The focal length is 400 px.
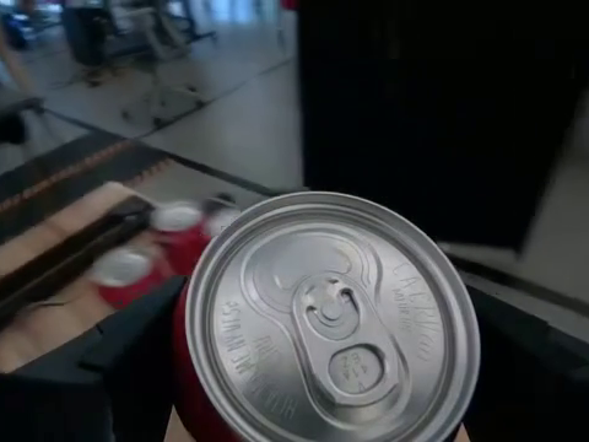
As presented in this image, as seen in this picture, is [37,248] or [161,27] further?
[161,27]

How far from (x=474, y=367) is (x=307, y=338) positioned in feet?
0.106

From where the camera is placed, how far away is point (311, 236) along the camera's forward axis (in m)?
0.083

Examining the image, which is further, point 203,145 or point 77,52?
point 77,52

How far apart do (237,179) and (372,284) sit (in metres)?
2.328

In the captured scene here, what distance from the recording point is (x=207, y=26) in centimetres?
479.7

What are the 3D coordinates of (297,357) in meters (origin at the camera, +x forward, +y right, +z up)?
(0.070, 0.000, -0.024)

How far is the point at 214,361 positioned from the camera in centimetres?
6.8

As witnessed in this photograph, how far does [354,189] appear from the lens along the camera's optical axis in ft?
5.726

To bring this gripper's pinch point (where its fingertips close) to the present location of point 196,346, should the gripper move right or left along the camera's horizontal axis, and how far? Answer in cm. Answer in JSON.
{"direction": "left", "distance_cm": 2.0}

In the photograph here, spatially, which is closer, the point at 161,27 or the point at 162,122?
the point at 161,27

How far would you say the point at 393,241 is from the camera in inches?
3.33

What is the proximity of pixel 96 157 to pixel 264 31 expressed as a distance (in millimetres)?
3014

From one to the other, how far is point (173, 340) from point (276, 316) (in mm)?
25

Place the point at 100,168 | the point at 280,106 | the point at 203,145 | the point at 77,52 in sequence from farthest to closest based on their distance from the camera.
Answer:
1. the point at 77,52
2. the point at 280,106
3. the point at 203,145
4. the point at 100,168

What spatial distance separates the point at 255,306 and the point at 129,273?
0.336 metres

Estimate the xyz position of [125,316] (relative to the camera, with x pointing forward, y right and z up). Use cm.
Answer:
(7.7, -3.4, -1.9)

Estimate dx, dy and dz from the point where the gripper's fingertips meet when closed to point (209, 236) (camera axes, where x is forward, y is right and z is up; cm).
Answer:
(29.1, -8.9, 0.3)

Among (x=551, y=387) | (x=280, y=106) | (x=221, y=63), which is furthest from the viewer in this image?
(x=221, y=63)

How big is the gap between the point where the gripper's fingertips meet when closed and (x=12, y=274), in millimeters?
584

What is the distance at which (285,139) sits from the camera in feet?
8.936

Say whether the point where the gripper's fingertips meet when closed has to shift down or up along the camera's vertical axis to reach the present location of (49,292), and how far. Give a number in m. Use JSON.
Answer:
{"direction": "down", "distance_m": 0.079}

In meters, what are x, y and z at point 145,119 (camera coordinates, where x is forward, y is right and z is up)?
(3.181, -1.226, 0.832)

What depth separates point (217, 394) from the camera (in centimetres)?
6.6

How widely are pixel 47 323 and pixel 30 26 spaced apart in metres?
4.688

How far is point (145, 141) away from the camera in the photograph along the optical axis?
2.910m

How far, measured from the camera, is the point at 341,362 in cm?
7.1
